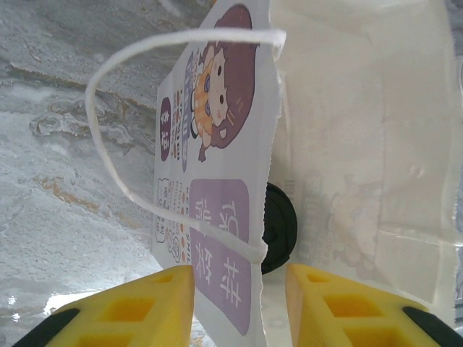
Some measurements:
Operator: Need the vertical delta between the gripper's pointing axis and the paper bag at x=360, y=84 in end-effector coordinates. (in m)
Robot: Up: 0.040 m.
Operator: How far does the hand need to go straight ahead to be even with the paper bag at x=360, y=84, in m?
Robot: 0.157 m.
Operator: what sideways move puts the gripper in line with the paper bag at x=360, y=84, in m?
Robot: Right: 0.093 m.
